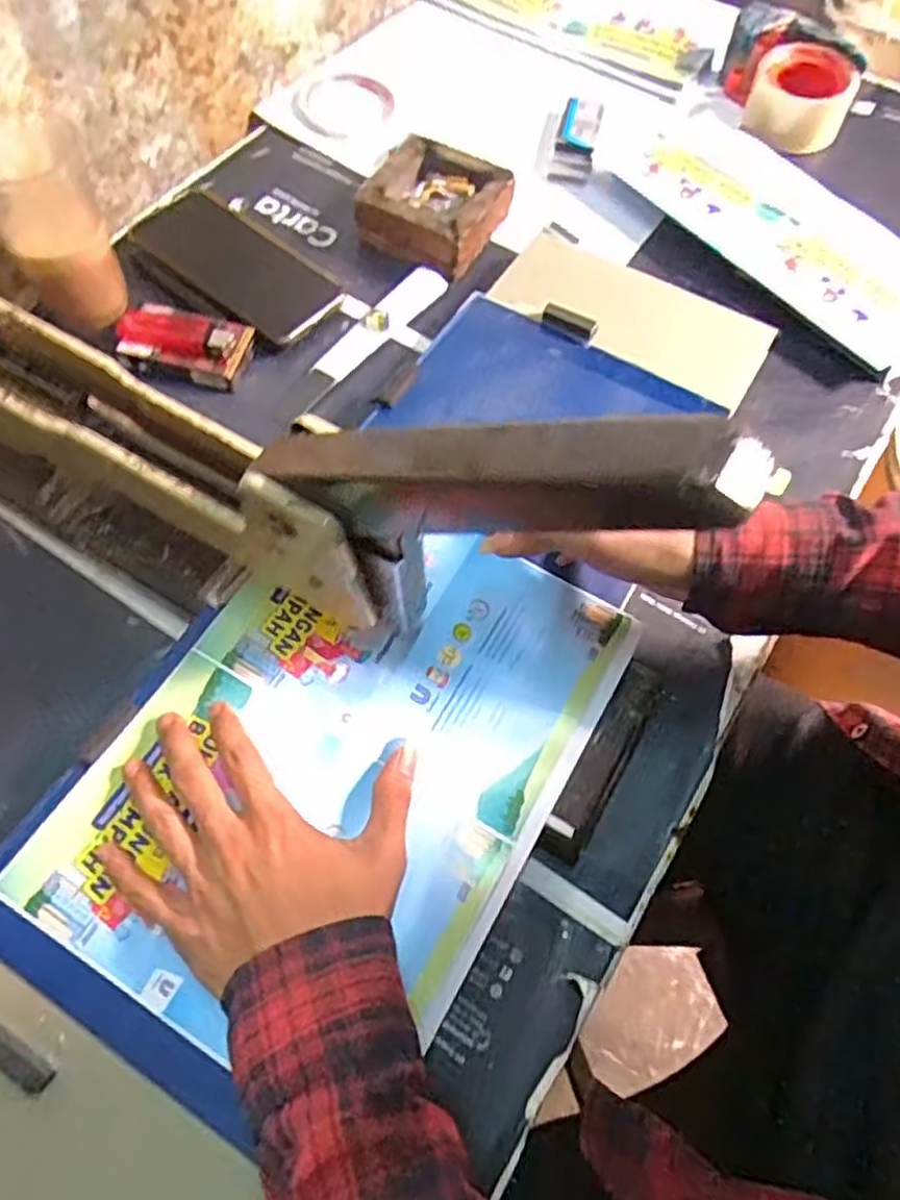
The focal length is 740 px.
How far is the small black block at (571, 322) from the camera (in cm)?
53.5
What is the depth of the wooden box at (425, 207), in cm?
60.0
